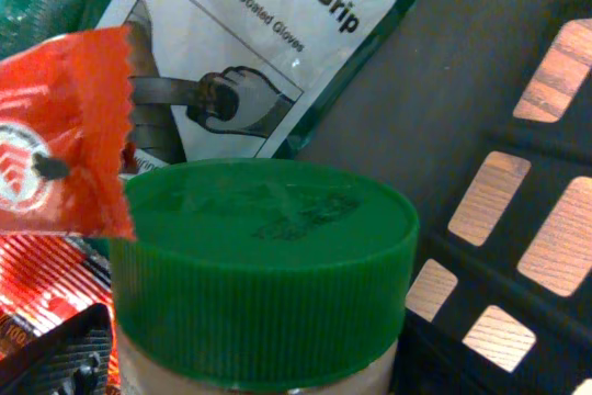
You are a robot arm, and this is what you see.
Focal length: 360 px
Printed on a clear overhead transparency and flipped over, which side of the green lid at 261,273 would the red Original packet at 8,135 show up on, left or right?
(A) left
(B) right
B
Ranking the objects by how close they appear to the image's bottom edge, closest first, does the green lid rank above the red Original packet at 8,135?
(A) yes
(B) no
A
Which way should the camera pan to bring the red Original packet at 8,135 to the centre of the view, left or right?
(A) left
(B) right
A
